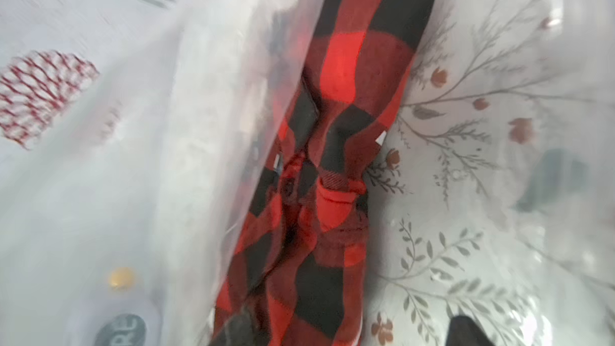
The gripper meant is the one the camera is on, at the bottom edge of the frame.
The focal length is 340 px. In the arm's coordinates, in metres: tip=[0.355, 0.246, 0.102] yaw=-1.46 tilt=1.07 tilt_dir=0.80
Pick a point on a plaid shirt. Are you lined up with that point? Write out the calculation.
Plaid shirt: at (295, 277)
Going straight down, the gripper lands at: (504, 305)
Gap right in the picture ≈ -0.102 m
Gap up in the picture ≈ 0.007 m
Picture right, in the arm's axes = (cos(yaw), sin(yaw)) = (cos(-1.46), sin(-1.46)) = (0.111, -0.994)
Picture up, in the arm's axes = (-sin(yaw), cos(yaw)) = (0.994, 0.111)
Move = gap right × picture right + gap up × picture up = -0.102 × (0.111, -0.994) + 0.007 × (0.994, 0.111) = (-0.004, 0.102) m
Goal = tip + move = (0.355, 0.246) + (-0.004, 0.102) = (0.351, 0.348) m
Distance to move = √((-0.004)² + 0.102²) = 0.102 m
Lined up (within 0.02 m)? 0.102 ≥ 0.02, so no
